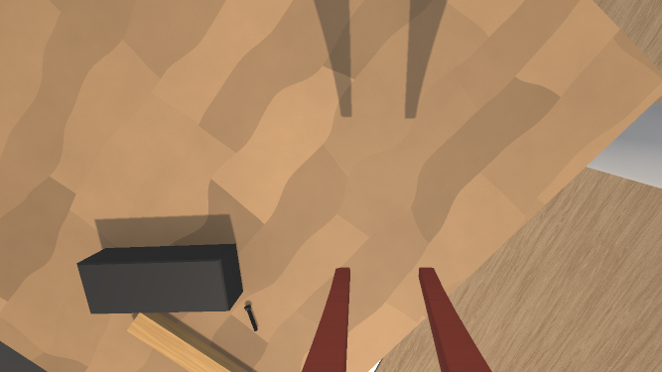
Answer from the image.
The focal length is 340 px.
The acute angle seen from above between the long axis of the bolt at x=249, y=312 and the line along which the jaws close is 76 degrees.
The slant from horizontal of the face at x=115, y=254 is 90 degrees.
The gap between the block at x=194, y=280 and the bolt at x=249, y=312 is 1.2 cm.
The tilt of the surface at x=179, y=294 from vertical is 90 degrees.
